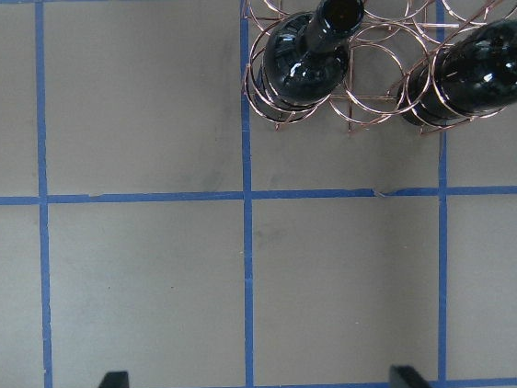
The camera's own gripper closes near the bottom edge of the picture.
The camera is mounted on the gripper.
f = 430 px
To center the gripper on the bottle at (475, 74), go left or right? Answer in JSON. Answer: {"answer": "right"}
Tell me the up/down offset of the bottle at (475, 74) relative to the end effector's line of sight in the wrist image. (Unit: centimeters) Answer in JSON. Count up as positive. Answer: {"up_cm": 16.3}
